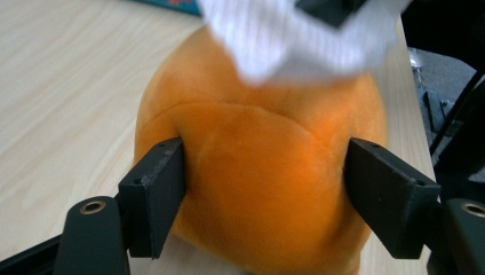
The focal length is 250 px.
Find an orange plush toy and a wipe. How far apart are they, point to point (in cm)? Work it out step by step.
Orange plush toy: pixel (268, 214), depth ≈ 8.2 cm
Wipe: pixel (281, 45), depth ≈ 8.3 cm
Difference in the image plane ≈ 5.7 cm
Depth difference = 8.3 - 8.2 = 0.1 cm
Straight-line distance = sqrt(difference in the image plane^2 + depth difference^2) = sqrt(5.7^2 + 0.1^2) = 5.7 cm
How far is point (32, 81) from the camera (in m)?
0.206
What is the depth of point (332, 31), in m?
0.091
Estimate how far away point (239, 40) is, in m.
0.082
